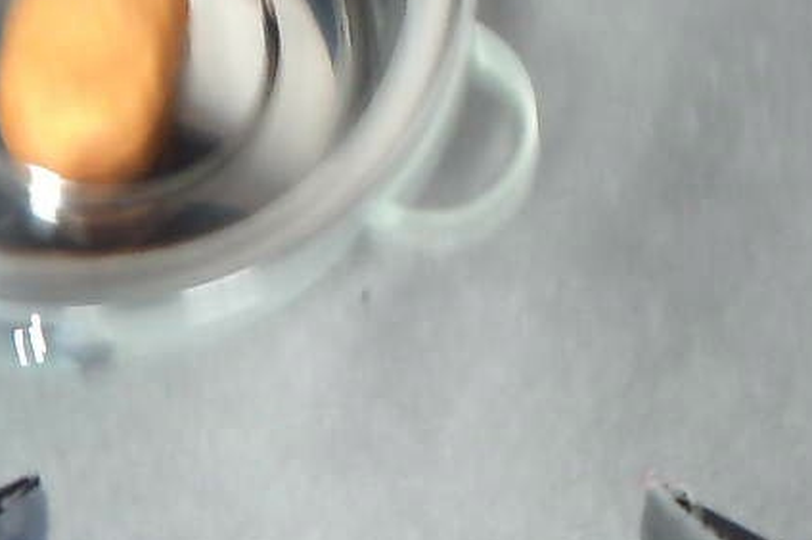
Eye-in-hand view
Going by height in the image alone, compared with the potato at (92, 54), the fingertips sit lower.
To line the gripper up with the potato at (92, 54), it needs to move 4 inches to the left.
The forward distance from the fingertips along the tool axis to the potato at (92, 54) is 8 inches.
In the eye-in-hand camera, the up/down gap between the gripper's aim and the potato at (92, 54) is 2 inches up.
